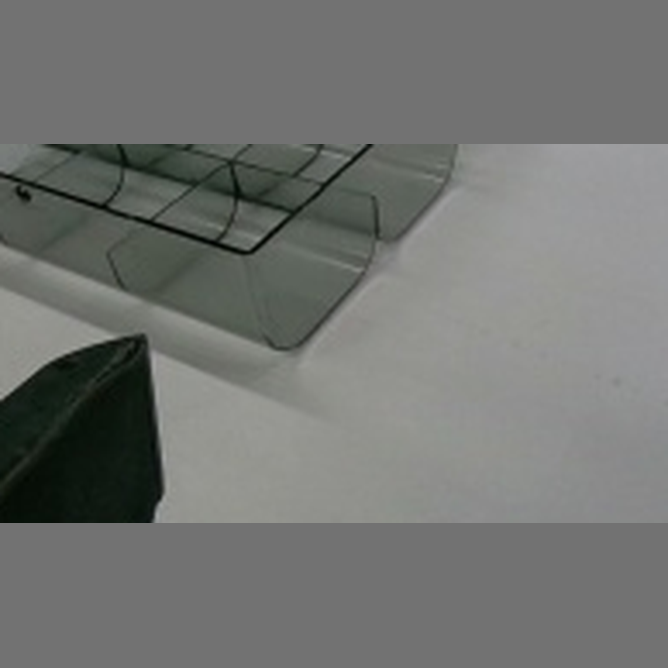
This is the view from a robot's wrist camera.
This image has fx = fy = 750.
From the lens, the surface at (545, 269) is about 24.6 cm away.
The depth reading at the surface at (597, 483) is 18.2 cm.
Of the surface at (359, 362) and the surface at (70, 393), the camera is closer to the surface at (70, 393).
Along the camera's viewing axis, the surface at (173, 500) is 19.7 cm out.
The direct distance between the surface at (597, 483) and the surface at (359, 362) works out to 7.8 cm.
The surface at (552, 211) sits 27.1 cm from the camera.
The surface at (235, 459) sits 20.4 cm from the camera.
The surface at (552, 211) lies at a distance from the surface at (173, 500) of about 16.8 cm.
